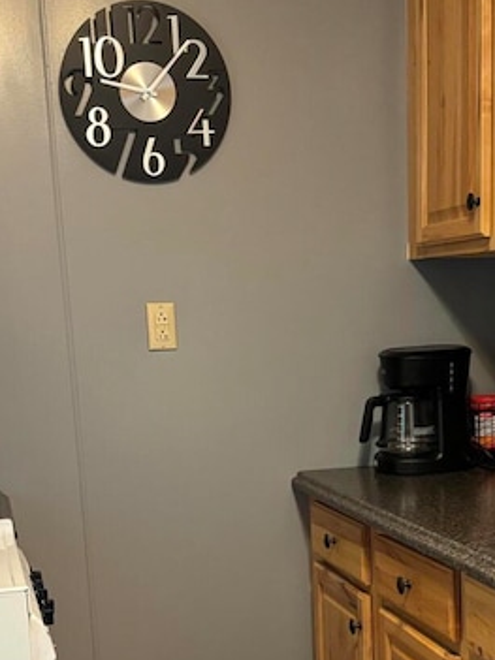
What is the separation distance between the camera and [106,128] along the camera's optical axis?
2.74 m

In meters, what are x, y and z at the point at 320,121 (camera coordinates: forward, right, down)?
(2.89, 0.19, -0.51)

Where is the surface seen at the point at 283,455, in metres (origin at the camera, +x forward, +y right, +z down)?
(2.86, 0.09, 0.33)

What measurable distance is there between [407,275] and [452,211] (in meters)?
0.33

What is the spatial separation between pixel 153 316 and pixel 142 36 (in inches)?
25.2

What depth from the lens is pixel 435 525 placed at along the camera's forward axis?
2.06 m

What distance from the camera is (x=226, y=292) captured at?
9.27 feet

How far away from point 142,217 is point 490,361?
1.00 metres

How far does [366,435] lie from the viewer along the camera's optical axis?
9.37 ft

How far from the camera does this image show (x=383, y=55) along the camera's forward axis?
2921 mm

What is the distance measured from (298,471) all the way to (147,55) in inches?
41.7

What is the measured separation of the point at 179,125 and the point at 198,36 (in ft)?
0.68

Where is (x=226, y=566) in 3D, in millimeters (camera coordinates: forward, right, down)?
(2827, -56, 610)

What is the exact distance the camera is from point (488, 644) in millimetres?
1789

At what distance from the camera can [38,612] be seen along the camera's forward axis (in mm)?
1898

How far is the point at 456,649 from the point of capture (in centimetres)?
193

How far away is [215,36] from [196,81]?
4.7 inches

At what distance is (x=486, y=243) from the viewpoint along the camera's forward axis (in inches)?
98.0
